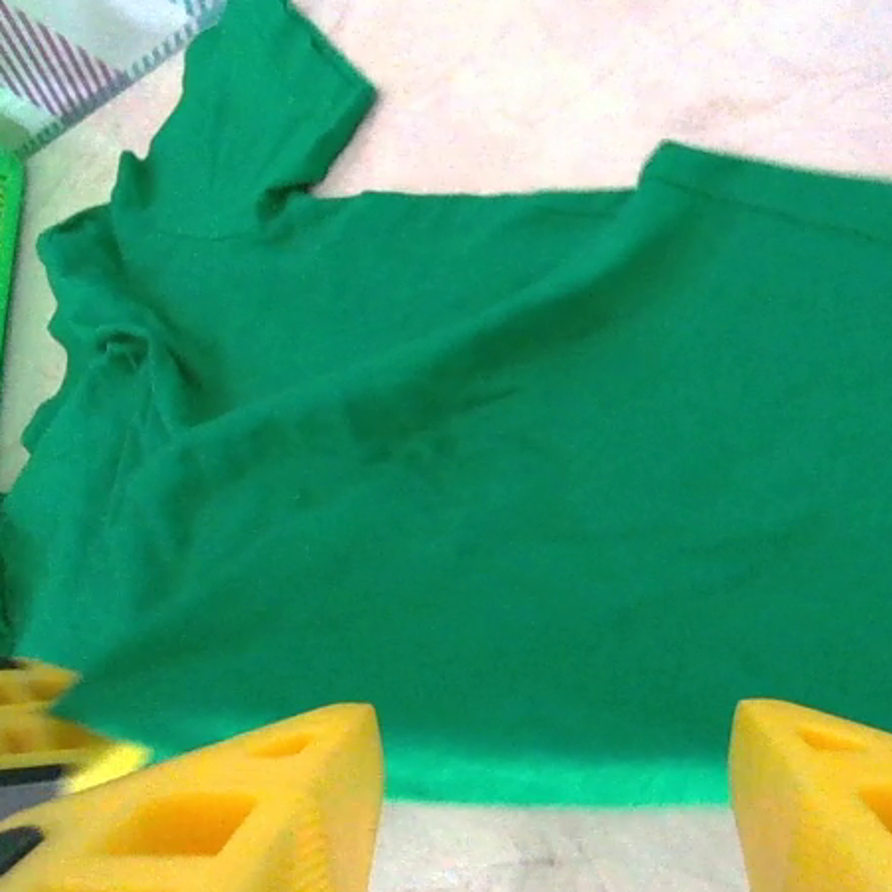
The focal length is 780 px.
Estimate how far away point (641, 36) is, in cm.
27.9
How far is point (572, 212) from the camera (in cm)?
28.1
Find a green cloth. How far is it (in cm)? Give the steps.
Location: (546, 475)
Opposite edges: (483, 799), (657, 152)
Size in the image = √((657 − 483)² + (799 − 152)²) = 670 px
Actual size ≈ 21.6 cm
Depth = focal length × actual size ÷ size in the image = 780 × 21.6 ÷ 670 = 25.1 cm
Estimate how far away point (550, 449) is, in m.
0.257
